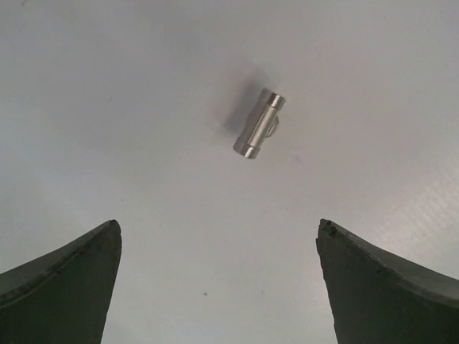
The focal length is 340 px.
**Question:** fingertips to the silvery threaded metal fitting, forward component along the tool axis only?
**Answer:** 4.8 inches

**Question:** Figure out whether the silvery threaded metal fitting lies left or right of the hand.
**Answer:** Right

